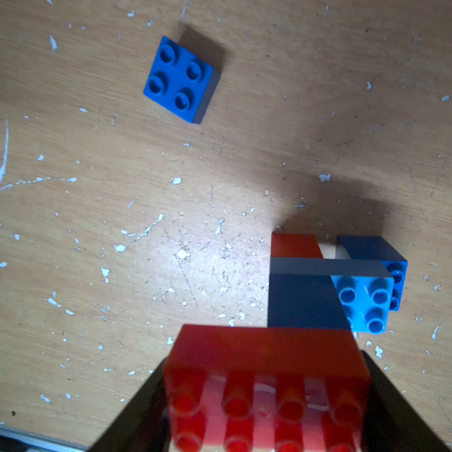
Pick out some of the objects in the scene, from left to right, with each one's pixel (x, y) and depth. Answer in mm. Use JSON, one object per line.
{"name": "blue toy brick", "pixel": [184, 84], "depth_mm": 143}
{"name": "light blue toy brick", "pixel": [365, 301], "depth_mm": 131}
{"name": "blue toy brick", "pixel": [377, 248], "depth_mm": 162}

